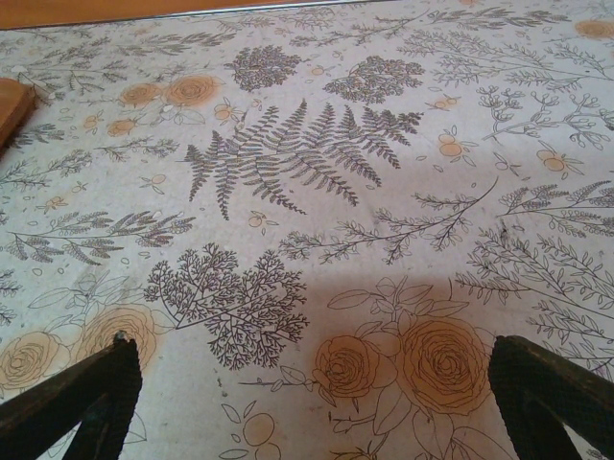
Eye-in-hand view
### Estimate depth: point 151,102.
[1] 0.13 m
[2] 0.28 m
[2]

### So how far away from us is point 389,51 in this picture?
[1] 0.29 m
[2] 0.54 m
[1]

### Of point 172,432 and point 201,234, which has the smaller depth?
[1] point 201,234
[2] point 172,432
[2]

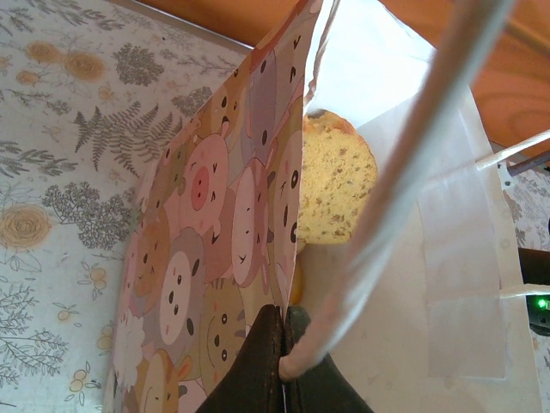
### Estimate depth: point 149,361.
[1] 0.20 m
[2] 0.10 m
[1]

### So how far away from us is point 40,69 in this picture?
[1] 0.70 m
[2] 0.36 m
[2]

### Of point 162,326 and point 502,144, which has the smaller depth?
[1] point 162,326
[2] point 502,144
[1]

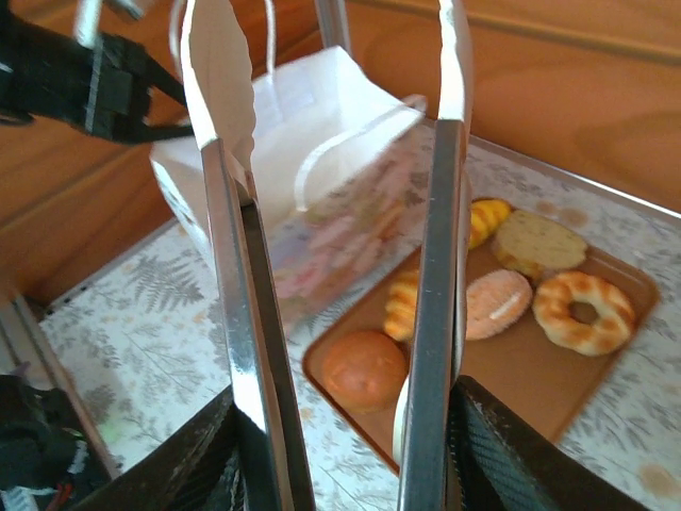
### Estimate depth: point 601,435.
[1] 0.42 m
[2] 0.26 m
[1]

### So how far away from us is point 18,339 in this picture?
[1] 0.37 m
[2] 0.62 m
[2]

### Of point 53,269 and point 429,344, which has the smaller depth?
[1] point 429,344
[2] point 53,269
[1]

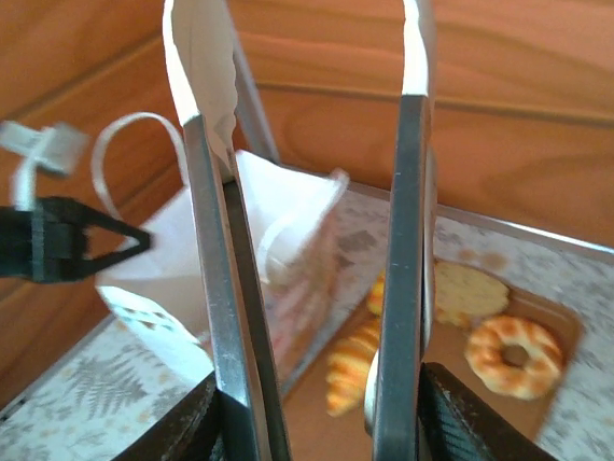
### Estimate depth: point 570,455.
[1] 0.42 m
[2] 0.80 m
[1]

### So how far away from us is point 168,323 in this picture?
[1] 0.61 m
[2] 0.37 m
[2]

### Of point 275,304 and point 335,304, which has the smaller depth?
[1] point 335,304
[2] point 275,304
[2]

